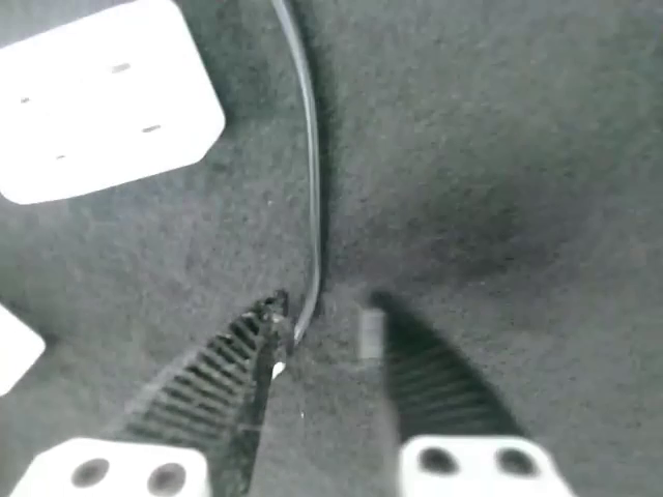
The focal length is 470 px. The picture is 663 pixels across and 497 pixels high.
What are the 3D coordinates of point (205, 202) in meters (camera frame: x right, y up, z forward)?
(-0.031, 0.010, 0.121)

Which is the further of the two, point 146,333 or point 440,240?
point 146,333

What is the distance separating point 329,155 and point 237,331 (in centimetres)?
4.7

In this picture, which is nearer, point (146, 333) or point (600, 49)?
point (600, 49)

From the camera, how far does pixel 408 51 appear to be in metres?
0.100

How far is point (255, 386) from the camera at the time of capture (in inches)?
3.96

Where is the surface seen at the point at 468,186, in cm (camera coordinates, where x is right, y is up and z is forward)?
(3.5, 1.4, 11.6)

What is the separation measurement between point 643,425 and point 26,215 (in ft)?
0.672

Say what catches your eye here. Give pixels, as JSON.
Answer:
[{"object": "thin cord", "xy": [314, 156]}]

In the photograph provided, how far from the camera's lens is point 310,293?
0.136 metres

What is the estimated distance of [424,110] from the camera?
10.6 centimetres

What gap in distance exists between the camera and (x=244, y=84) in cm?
10.5

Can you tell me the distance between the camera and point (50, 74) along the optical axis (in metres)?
0.089

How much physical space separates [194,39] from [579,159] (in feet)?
0.299

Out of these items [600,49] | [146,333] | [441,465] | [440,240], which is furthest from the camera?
[146,333]

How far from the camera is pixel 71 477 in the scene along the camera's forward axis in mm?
73

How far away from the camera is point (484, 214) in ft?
0.393
